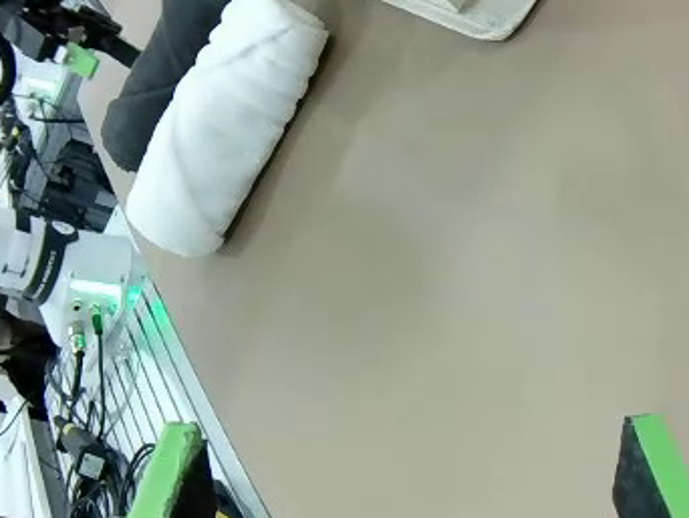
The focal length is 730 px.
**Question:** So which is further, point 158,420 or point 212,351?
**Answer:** Point 158,420 is the more distant one.

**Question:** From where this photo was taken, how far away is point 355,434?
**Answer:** It's about 41.3 centimeters away.

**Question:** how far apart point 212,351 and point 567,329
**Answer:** 31.8 centimeters

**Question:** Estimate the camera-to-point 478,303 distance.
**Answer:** It's 36.7 centimeters away.

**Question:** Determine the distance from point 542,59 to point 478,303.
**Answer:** The distance is about 13.6 centimeters.

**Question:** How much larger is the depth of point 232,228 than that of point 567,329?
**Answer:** Around 26.4 centimeters deeper.

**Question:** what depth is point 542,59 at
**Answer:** Its depth is about 37.4 centimeters.

